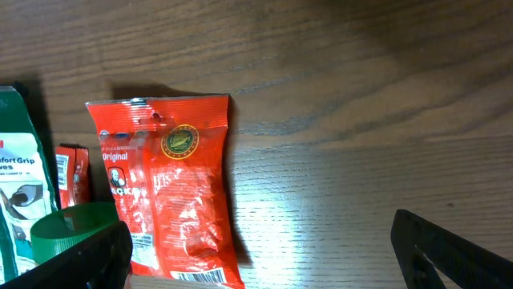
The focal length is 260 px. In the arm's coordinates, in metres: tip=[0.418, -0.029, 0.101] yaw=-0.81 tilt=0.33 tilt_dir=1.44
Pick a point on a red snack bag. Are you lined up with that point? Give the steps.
Red snack bag: pixel (72, 155)
Spot straight below the gripper: (285, 165)
Error right in the picture ≈ -0.197 m
Error up in the picture ≈ -0.001 m
Picture right, in the arm's axes = (cos(yaw), sin(yaw)) = (cos(-0.81), sin(-0.81)) = (0.689, -0.724)
Picture up, in the arm's axes = (-sin(yaw), cos(yaw)) = (0.724, 0.689)
Move = error right · picture right + error up · picture up = -0.197 · (0.689, -0.724) + (-0.001) · (0.724, 0.689) = (-0.136, 0.142) m
New position = tip + move = (0.418, -0.029) + (-0.136, 0.142) = (0.282, 0.113) m
Length of the move = √((-0.136)² + 0.142²) = 0.197 m
Lined up (within 0.02 m)? 0.197 ≥ 0.02, so no
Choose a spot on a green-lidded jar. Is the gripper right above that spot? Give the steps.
Green-lidded jar: pixel (72, 224)
Spot straight below the gripper: (285, 165)
Error right in the picture ≈ -0.166 m
Error up in the picture ≈ -0.050 m
Picture right, in the arm's axes = (cos(yaw), sin(yaw)) = (cos(-0.81), sin(-0.81)) = (0.689, -0.724)
Picture up, in the arm's axes = (-sin(yaw), cos(yaw)) = (0.724, 0.689)
Move = error right · picture right + error up · picture up = -0.166 · (0.689, -0.724) + (-0.050) · (0.724, 0.689) = (-0.151, 0.086) m
New position = tip + move = (0.418, -0.029) + (-0.151, 0.086) = (0.267, 0.057) m
Length of the move = √((-0.151)² + 0.086²) = 0.174 m
Lined up (within 0.02 m)? 0.174 ≥ 0.02, so no
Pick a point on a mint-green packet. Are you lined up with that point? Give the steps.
Mint-green packet: pixel (27, 191)
Spot straight below the gripper: (285, 165)
Error right in the picture ≈ -0.246 m
Error up in the picture ≈ -0.038 m
Picture right, in the arm's axes = (cos(yaw), sin(yaw)) = (cos(-0.81), sin(-0.81)) = (0.689, -0.724)
Picture up, in the arm's axes = (-sin(yaw), cos(yaw)) = (0.724, 0.689)
Move = error right · picture right + error up · picture up = -0.246 · (0.689, -0.724) + (-0.038) · (0.724, 0.689) = (-0.197, 0.152) m
New position = tip + move = (0.418, -0.029) + (-0.197, 0.152) = (0.221, 0.123) m
Length of the move = √((-0.197)² + 0.152²) = 0.249 m
Lined up (within 0.02 m)? 0.249 ≥ 0.02, so no
